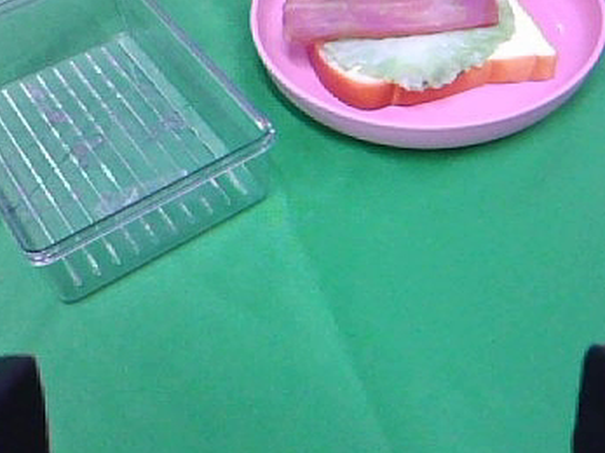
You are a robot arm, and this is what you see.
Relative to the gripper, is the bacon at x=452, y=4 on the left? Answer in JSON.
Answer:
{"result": false}
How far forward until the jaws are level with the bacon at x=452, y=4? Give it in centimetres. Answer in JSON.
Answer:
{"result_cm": 40.7}
